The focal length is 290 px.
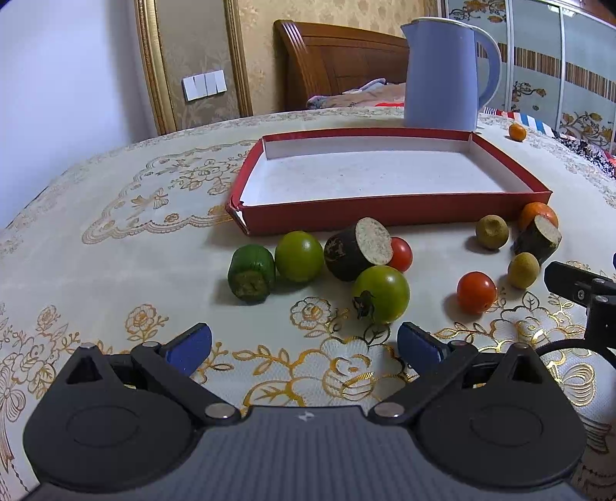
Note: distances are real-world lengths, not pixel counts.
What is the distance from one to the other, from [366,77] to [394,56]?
0.497 m

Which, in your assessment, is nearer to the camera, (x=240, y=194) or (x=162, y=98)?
(x=240, y=194)

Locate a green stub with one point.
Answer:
(251, 274)

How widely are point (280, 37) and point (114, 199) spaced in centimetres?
116.4

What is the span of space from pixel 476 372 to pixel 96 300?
0.262m

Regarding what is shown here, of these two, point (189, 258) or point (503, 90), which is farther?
point (503, 90)

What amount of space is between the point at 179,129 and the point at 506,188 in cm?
98.8

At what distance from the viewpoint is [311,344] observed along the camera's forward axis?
0.159 m

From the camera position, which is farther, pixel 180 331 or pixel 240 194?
pixel 240 194

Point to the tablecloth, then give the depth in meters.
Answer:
(115, 269), 0.227 meters

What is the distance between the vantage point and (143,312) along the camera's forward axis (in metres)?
0.184

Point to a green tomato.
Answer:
[298, 256]

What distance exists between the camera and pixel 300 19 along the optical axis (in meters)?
1.072

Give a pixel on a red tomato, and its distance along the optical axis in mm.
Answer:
[400, 253], 187 mm

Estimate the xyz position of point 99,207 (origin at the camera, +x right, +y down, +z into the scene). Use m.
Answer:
(-0.305, -0.072, 0.344)

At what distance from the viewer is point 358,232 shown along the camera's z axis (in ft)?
0.560

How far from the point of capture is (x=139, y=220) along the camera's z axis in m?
0.293

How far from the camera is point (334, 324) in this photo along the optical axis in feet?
0.554

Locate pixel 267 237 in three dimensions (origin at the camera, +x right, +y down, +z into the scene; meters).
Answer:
(-0.031, -0.016, 0.240)

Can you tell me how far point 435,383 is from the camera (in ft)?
0.226

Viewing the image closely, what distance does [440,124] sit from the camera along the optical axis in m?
0.440

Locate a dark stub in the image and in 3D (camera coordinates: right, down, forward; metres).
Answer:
[357, 249], at (0.031, -0.004, 0.169)

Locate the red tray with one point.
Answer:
[384,214]
